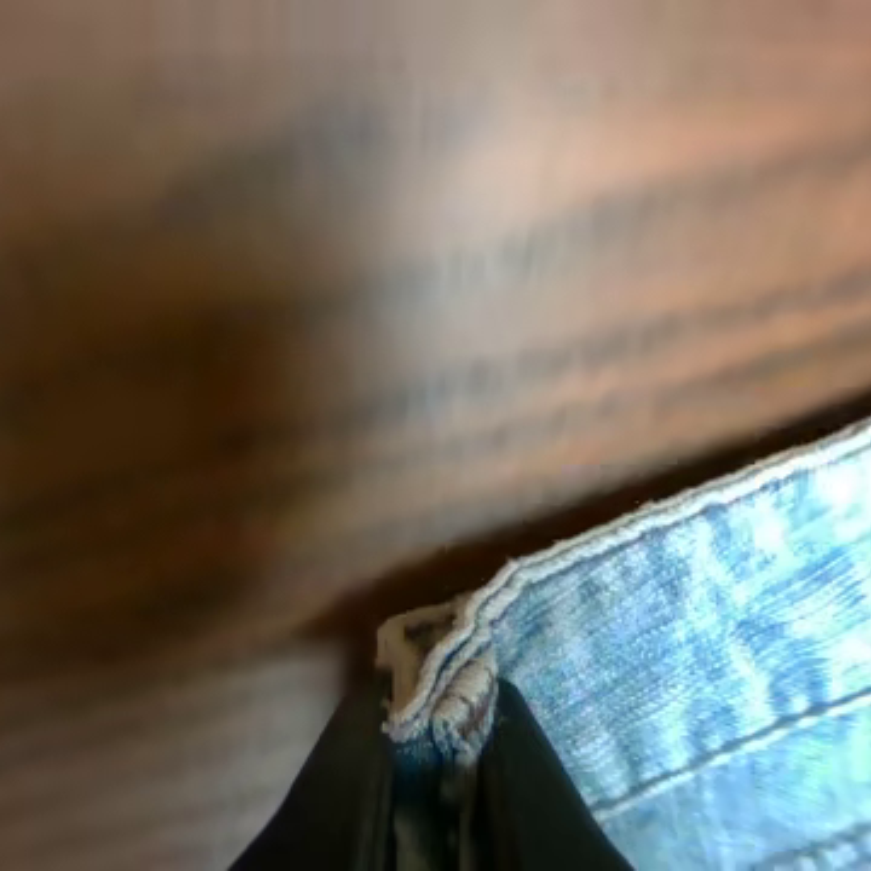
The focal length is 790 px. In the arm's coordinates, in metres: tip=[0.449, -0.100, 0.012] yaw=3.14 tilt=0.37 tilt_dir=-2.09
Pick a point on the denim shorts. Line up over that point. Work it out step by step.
Denim shorts: pixel (862, 664)
Where the gripper would land: (440, 715)
Gap right in the picture ≈ 0.072 m
Gap up in the picture ≈ -0.006 m (as if seen from straight overhead; perspective puts the point's pixel above the landing spot)
Picture right, in the arm's axes = (cos(yaw), sin(yaw)) = (cos(3.14), sin(3.14)) = (-1.000, 0.002)
Picture up, in the arm's axes = (-sin(yaw), cos(yaw)) = (-0.002, -1.000)
Move = gap right · picture right + gap up · picture up = 0.072 · (-1.000, 0.002) + (-0.006) · (-0.002, -1.000) = (-0.072, 0.006) m
New position = tip + move = (0.449, -0.100) + (-0.072, 0.006) = (0.377, -0.094) m
Length of the move = √((-0.072)² + 0.006²) = 0.072 m
Lined up to begin with (within 0.02 m)? 0.072 ≥ 0.02, so no
